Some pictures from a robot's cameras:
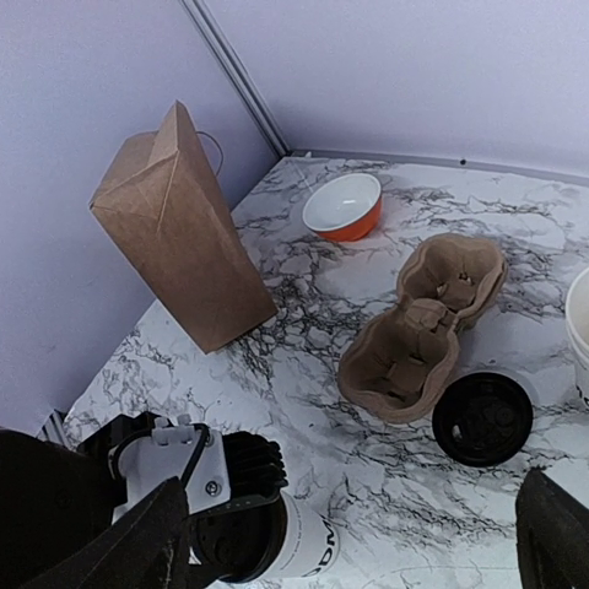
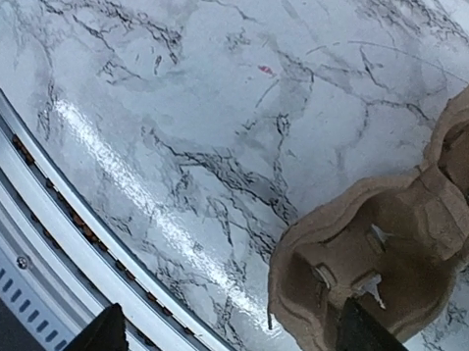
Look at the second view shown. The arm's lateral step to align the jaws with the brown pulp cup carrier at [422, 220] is 104 mm to the right.
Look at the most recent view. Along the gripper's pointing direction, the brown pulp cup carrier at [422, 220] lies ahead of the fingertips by 66 mm.
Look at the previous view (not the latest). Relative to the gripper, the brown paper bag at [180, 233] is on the left.
